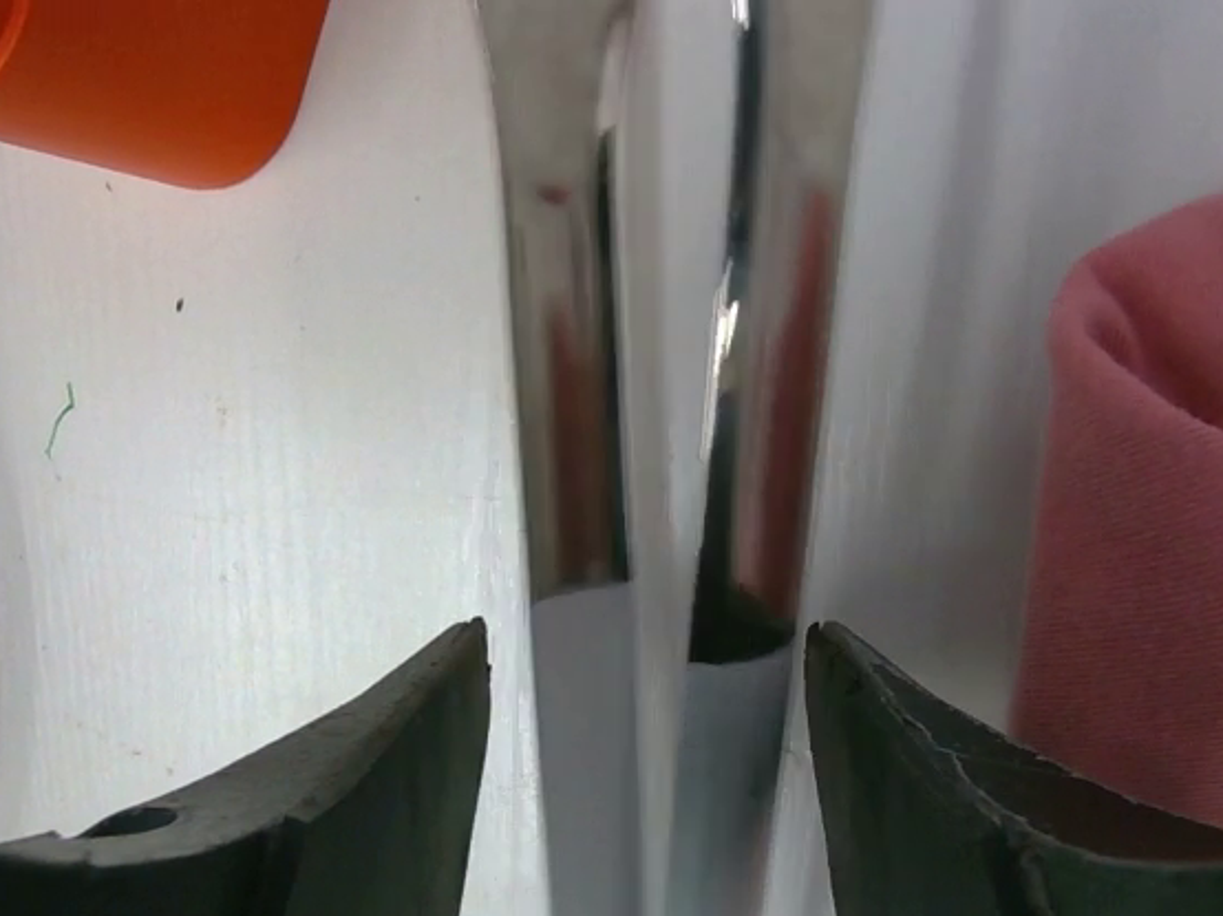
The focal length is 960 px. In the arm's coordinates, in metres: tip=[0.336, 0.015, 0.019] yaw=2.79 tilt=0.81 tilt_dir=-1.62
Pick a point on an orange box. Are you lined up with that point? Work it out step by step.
Orange box: pixel (142, 87)
Spot straight below the gripper: (663, 627)
Error right in the picture: about -0.073 m
Error up in the picture: about 0.084 m
Picture right, in the arm's axes = (cos(yaw), sin(yaw)) = (cos(2.79), sin(2.79)) = (-0.939, 0.344)
Picture up, in the arm's axes = (-sin(yaw), cos(yaw)) = (-0.344, -0.939)
Move = error right * picture right + error up * picture up = -0.073 * (-0.939, 0.344) + 0.084 * (-0.344, -0.939) = (0.040, -0.104) m
Target = tip + move = (0.336, 0.015) + (0.040, -0.104) = (0.376, -0.089) m
Length of the move = sqrt(0.040^2 + (-0.104)^2) = 0.111 m
Lined up (within 0.02 m)? 0.111 >= 0.02, so no
